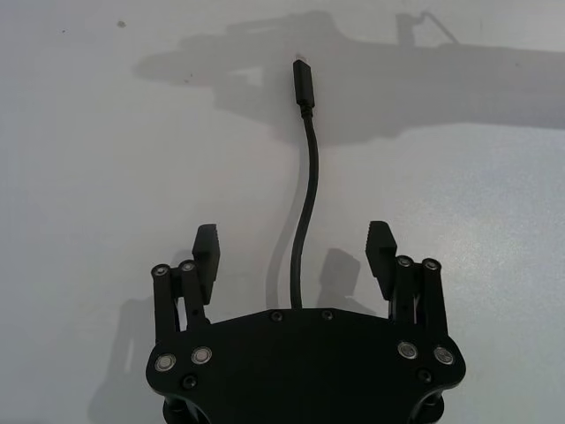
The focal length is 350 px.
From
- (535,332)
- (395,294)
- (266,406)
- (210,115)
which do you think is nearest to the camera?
(266,406)

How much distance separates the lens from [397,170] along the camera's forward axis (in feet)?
0.69

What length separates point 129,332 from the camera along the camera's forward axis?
0.18m

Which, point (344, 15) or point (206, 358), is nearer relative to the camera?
point (206, 358)

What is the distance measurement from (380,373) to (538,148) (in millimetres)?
195

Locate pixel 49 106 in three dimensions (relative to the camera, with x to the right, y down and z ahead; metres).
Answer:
(-0.152, -0.070, 0.226)

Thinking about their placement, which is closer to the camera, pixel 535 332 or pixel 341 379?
pixel 341 379

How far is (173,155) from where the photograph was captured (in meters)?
0.21

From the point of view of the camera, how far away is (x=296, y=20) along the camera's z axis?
0.823 ft

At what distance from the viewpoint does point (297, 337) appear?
4.21 inches

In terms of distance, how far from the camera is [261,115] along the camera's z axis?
22.4 cm

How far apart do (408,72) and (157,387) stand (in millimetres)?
233

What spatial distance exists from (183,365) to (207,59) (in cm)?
20.6

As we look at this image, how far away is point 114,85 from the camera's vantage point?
23.2 cm

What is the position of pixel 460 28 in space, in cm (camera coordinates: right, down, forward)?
(12.9, -13.3, 24.8)

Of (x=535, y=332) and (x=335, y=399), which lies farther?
(x=535, y=332)

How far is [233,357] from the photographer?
0.332 feet

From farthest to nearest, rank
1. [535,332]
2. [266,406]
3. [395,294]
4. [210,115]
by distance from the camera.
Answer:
[210,115], [535,332], [395,294], [266,406]

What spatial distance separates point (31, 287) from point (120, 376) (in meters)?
0.07

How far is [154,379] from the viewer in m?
0.10

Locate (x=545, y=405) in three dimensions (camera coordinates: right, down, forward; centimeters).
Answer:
(12.8, 9.3, 16.8)

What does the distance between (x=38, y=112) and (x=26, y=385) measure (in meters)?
0.16

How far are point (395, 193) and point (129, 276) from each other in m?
0.16
